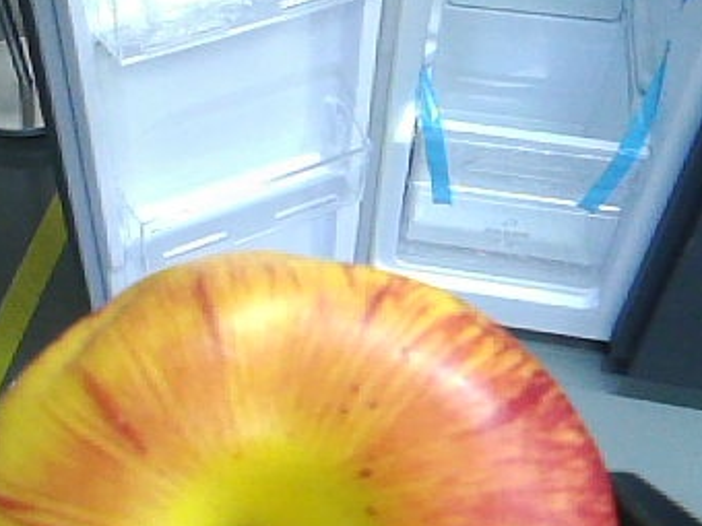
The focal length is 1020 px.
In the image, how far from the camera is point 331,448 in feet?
0.32

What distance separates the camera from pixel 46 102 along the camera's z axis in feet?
3.15

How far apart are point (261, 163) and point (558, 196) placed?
0.47 meters

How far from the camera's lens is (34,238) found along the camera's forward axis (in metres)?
1.65

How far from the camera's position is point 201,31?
891 mm

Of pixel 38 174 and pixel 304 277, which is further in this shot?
pixel 38 174

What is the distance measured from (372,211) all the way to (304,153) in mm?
180

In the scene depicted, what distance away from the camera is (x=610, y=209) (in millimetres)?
1401

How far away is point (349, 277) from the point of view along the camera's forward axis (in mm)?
108

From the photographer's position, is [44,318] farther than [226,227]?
Yes

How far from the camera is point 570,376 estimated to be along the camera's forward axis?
1.52 m

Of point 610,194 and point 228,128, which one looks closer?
point 228,128

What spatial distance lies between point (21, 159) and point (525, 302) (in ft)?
2.98

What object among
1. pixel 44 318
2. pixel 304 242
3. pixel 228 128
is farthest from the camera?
pixel 44 318

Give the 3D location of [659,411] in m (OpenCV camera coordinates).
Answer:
(0.438, 0.213, 1.486)

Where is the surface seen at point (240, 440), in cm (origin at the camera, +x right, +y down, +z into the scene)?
(-1.1, 1.7, 9.7)

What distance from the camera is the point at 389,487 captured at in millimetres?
95

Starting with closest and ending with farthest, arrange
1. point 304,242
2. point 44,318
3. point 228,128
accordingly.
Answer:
point 228,128 < point 304,242 < point 44,318

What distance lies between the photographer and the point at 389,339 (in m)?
0.10

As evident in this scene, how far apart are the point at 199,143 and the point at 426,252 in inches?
21.16

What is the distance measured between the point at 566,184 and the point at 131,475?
1.33 meters

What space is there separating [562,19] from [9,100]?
0.98m

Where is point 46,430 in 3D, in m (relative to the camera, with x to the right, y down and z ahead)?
(-0.030, 0.016, 0.098)
